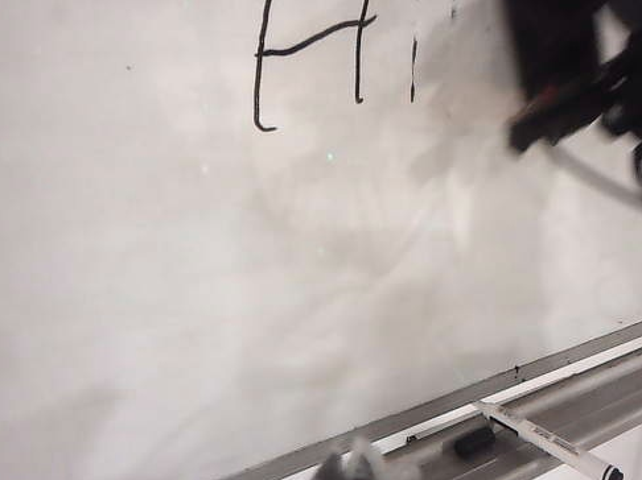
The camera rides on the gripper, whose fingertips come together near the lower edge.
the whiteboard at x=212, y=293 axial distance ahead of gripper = 0.219 meters
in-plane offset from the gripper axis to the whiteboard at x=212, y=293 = Left by 0.101 meters, down by 0.119 meters
